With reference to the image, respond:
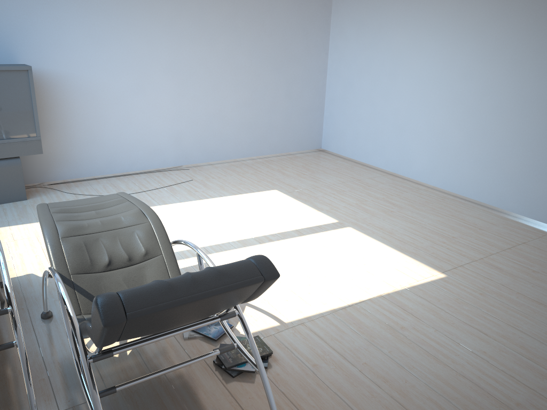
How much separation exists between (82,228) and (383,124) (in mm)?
4975

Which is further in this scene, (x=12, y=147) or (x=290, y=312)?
(x=12, y=147)

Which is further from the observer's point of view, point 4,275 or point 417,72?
point 417,72

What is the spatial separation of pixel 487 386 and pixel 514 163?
3346 millimetres

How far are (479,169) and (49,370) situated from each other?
499 cm

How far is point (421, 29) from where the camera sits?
19.9ft

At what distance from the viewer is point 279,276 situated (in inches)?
79.2

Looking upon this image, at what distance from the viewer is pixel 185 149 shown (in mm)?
6731

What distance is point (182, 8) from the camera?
6.10m

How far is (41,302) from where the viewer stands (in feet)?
11.1

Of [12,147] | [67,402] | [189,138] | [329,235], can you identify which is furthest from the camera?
[189,138]

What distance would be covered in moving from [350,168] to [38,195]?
13.9 feet

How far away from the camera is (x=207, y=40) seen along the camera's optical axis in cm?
642

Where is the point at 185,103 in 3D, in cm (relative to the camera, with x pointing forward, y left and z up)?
(652, 121, 140)

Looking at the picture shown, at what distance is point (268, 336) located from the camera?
3.11m

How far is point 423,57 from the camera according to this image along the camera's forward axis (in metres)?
6.10

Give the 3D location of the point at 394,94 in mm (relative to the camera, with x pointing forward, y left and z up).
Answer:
(6603, -1686, 1545)

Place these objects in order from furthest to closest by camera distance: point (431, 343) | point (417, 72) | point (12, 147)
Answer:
point (417, 72) > point (12, 147) > point (431, 343)

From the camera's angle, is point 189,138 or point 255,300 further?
point 189,138

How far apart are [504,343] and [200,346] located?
6.55 ft

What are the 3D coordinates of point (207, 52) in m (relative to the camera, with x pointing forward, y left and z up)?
(6.47, 0.90, 2.09)

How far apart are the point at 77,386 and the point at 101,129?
4.07 metres

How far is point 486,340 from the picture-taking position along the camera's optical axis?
316 centimetres
